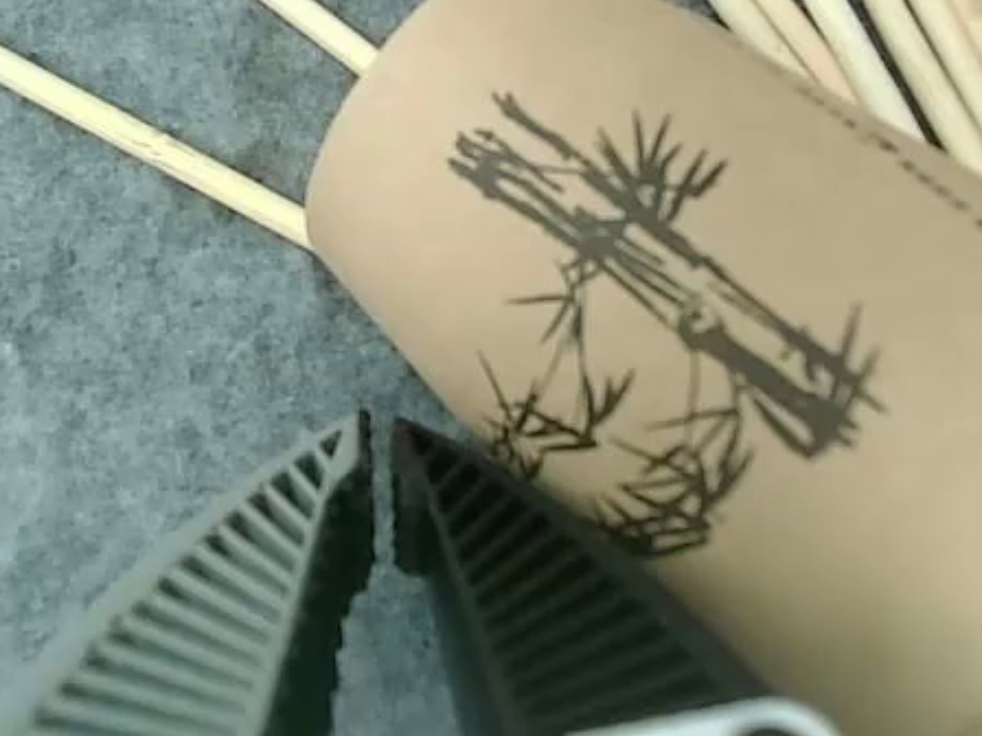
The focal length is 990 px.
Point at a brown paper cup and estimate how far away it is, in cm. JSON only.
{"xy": [847, 388], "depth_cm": 8.9}
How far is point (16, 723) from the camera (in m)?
0.08
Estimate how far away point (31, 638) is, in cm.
14.5
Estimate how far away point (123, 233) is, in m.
0.16
